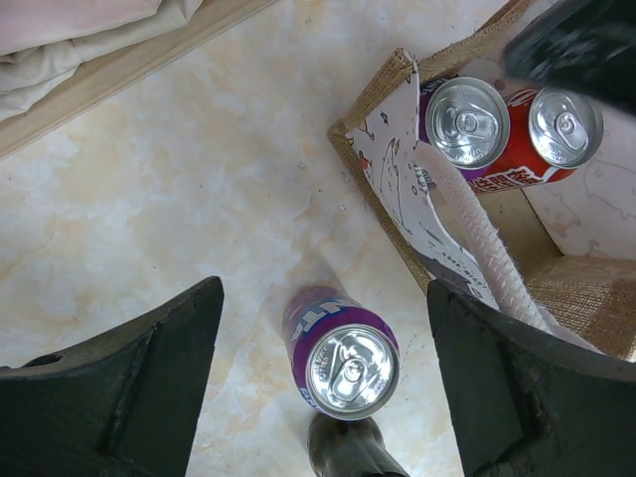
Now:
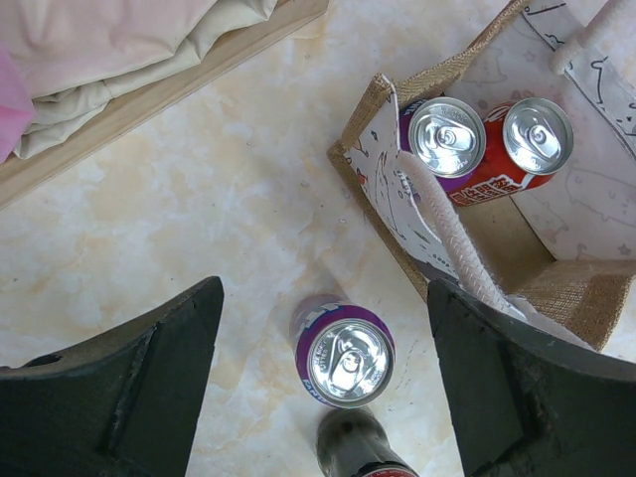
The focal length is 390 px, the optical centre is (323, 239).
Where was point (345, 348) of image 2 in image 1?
[347, 356]
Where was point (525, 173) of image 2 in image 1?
[548, 166]
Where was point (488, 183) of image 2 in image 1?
[505, 174]
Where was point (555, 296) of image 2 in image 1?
[570, 299]
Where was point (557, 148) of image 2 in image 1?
[585, 140]
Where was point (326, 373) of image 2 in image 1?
[326, 382]
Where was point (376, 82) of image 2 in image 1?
[395, 59]
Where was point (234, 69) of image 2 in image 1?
[225, 32]
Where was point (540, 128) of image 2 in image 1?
[568, 117]
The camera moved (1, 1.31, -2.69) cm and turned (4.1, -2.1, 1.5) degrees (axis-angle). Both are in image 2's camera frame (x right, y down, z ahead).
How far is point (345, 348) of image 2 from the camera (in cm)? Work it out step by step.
Match in image 1: (347, 356)
Lens distortion: small
Corrected for the turn = (347, 356) rotated by (-4.1, 2.1, -1.5) degrees = (366, 387)
Disparity in y = 387 - 348 = 39 px
Pixels from centre = 387 - 239 = 148 px
Depth = (focal length * move down - pixels from centre * move ahead) / disparity = (390 * 1.31 - 148 * (-2.69)) / 39 = (510.9 - (-398.12)) / 39 = 909.02 / 39 = 23.3 cm
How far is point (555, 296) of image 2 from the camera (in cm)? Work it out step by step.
Match in image 1: (570, 299)
Lens distortion: small
Corrected for the turn = (570, 299) rotated by (-4.1, 2.1, -1.5) degrees = (596, 323)
Disparity in x = 596 - 555 = 41 px
Pixels from centre = 596 - 323 = 273 px
Depth = (focal length * move right - pixels from centre * move ahead) / disparity = (390 * 1 - 273 * (-2.69)) / 41 = (390 - (-734.37)) / 41 = 1124.37 / 41 = 27.4 cm
